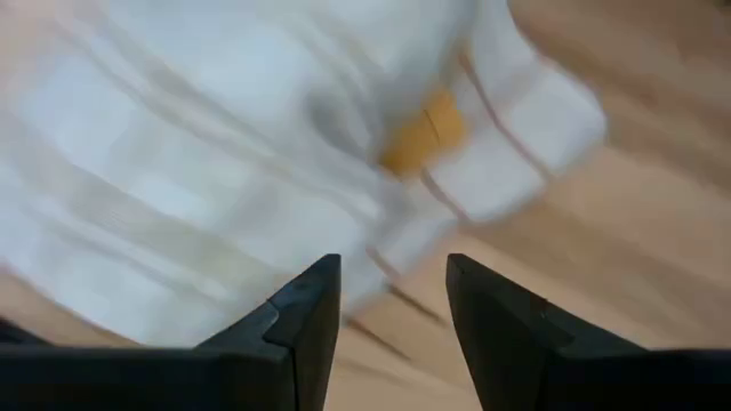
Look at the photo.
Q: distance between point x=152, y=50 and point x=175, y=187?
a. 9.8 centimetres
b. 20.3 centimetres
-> a. 9.8 centimetres
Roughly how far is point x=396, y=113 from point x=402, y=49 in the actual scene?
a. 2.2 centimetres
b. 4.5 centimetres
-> b. 4.5 centimetres
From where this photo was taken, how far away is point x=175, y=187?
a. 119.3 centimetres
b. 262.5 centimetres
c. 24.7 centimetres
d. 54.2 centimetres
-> c. 24.7 centimetres
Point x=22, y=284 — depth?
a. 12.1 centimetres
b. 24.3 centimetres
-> b. 24.3 centimetres
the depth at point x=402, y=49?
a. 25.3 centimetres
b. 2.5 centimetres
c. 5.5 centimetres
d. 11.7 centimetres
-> a. 25.3 centimetres
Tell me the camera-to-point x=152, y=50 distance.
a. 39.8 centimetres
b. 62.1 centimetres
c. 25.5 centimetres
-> c. 25.5 centimetres
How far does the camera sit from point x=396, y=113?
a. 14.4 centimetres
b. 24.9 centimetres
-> b. 24.9 centimetres
